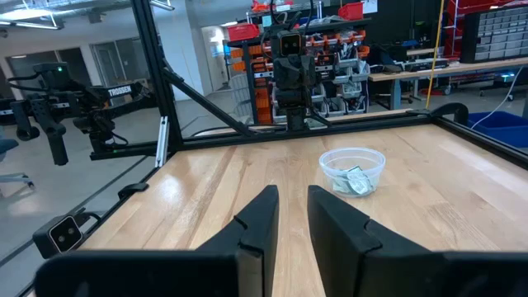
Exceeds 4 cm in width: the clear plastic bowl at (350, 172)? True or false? true
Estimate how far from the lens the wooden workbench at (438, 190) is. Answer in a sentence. From the lens, the wooden workbench at (438, 190) is about 42.3 cm away.
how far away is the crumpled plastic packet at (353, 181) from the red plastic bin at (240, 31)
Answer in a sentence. Measured point to point, the red plastic bin at (240, 31) and the crumpled plastic packet at (353, 181) are 215.0 cm apart.
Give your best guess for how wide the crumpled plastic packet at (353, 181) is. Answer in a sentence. To fit around the crumpled plastic packet at (353, 181), the fingers should spread 4.9 cm.
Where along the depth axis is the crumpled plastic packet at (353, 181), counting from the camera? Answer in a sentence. From where the picture was taken, the crumpled plastic packet at (353, 181) is about 42.0 cm away.
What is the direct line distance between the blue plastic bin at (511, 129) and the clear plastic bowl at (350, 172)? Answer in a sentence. Between the blue plastic bin at (511, 129) and the clear plastic bowl at (350, 172), the distance is 268.6 cm.
